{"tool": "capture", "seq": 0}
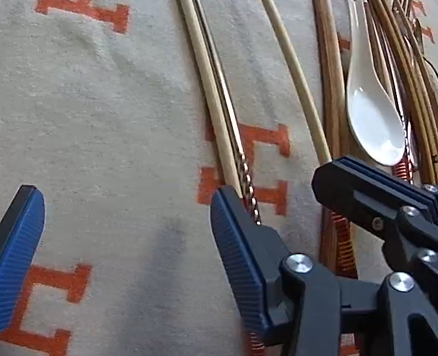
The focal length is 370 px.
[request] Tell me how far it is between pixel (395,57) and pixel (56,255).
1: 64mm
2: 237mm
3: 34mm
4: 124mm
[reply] 2: 237mm
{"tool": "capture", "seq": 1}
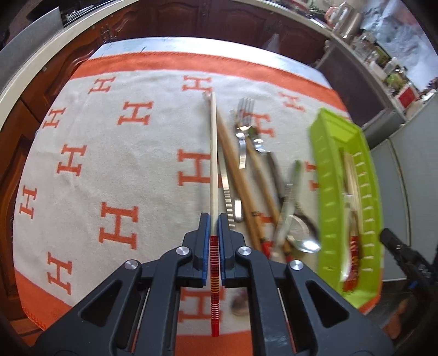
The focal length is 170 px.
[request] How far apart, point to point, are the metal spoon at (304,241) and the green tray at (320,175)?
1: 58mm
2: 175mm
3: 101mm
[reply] 3: 101mm
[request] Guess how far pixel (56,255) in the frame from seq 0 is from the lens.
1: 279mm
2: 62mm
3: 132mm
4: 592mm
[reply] 3: 132mm
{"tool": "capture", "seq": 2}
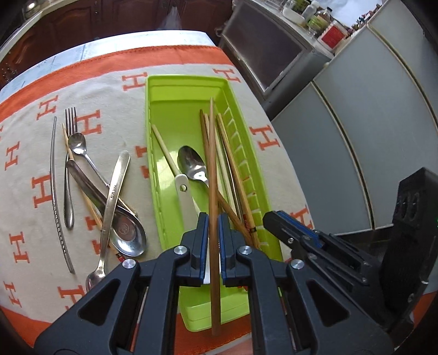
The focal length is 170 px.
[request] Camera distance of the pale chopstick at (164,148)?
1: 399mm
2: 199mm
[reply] 2: 199mm
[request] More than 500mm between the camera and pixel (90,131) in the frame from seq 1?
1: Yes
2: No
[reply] 2: No
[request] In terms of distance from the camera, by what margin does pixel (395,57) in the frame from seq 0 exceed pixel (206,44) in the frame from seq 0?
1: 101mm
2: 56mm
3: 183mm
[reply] 2: 56mm
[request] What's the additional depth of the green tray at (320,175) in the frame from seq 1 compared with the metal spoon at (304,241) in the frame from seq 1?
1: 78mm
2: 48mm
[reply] 2: 48mm
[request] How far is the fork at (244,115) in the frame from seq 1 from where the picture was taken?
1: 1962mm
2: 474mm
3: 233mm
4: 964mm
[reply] 3: 233mm
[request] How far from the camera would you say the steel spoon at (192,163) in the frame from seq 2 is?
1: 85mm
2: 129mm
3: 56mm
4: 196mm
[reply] 4: 196mm
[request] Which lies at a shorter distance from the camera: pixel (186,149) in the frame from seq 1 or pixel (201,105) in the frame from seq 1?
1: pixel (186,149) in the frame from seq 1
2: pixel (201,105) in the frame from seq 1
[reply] 1: pixel (186,149) in the frame from seq 1
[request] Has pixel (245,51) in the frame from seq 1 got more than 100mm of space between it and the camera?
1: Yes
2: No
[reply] 1: Yes
